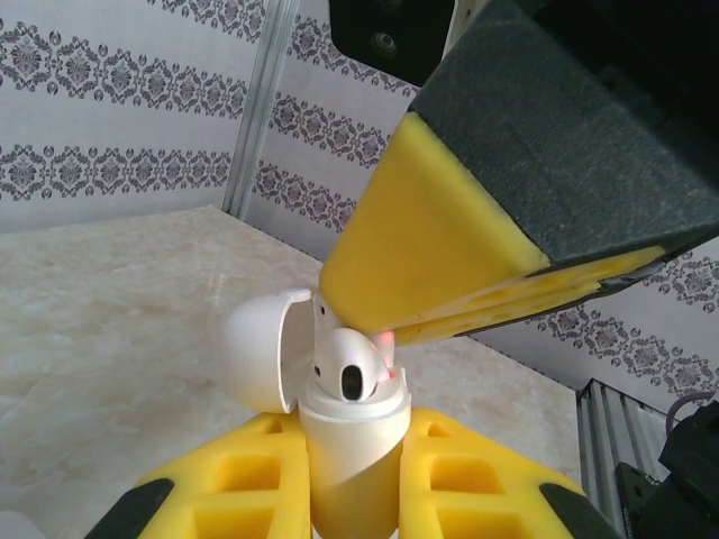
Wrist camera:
By what amount is pixel (337, 217) deeper than pixel (371, 348)? A rough figure will do. Tell me briefly.
Roughly 753 millimeters.
Looking at this photo, what's the depth of pixel (200, 209)? A rough figure will do. Tell me briefly.
Roughly 822 millimeters from the viewpoint.
Does pixel (578, 404) lie beyond 350 millimeters of the camera?
Yes
Is it the case that pixel (645, 377) is closer to the camera than pixel (490, 259)?
No
how far away is pixel (528, 435) from the camera in this shot
A rough figure will do. Tell me briefly.
Close to 508 millimeters.
Taking depth into account, what's the distance between pixel (528, 435) and pixel (371, 348)? A rough figure will do. Tell me briefly.
Looks like 504 millimeters.
I'm wondering how far pixel (200, 209) is from pixel (578, 404). A rough figure will do. Tell me briefly.
My estimate is 710 millimeters.
